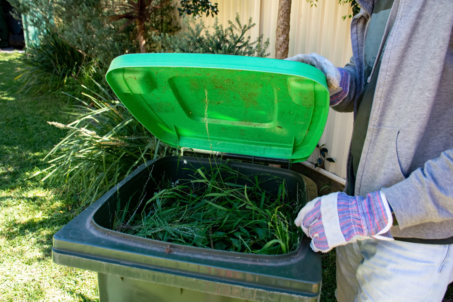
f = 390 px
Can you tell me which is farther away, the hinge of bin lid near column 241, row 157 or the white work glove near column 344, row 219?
the hinge of bin lid

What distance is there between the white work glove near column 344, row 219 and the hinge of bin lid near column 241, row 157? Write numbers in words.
fifty centimetres

